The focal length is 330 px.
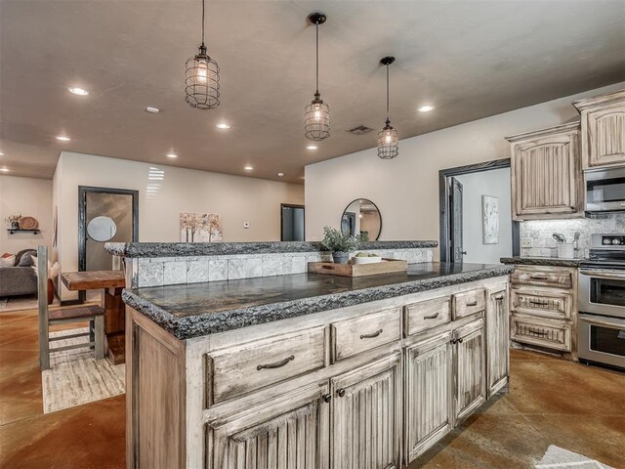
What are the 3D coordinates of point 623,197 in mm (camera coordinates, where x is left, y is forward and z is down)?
(-2748, 2938, -324)

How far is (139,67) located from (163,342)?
2682mm

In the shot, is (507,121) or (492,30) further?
(507,121)

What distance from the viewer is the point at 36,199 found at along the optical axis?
8.26 m

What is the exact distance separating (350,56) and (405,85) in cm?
81

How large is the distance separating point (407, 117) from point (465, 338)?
2.96 m

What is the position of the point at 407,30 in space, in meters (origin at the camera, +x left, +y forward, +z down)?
(-0.67, 2.35, -1.44)

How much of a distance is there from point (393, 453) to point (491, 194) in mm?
5330

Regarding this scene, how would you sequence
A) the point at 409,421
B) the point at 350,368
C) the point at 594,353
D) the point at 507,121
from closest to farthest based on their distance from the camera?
the point at 350,368 → the point at 409,421 → the point at 594,353 → the point at 507,121

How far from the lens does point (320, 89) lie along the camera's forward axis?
10.8ft

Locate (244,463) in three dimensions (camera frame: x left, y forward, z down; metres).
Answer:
(0.21, 1.05, 0.72)

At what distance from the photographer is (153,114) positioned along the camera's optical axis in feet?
13.0

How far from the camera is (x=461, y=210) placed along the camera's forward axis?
15.4ft

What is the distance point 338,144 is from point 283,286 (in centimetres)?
417

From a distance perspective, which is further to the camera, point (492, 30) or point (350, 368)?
point (492, 30)

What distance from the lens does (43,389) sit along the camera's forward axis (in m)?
2.64

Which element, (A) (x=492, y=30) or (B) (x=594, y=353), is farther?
(B) (x=594, y=353)

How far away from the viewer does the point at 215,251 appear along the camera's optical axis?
1.66 m

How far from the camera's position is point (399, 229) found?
5.10 meters

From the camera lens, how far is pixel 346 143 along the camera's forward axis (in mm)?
5238

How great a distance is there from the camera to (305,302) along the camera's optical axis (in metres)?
1.18

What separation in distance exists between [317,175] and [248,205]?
228cm

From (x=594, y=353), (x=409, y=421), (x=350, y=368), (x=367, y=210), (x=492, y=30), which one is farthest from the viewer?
(x=367, y=210)
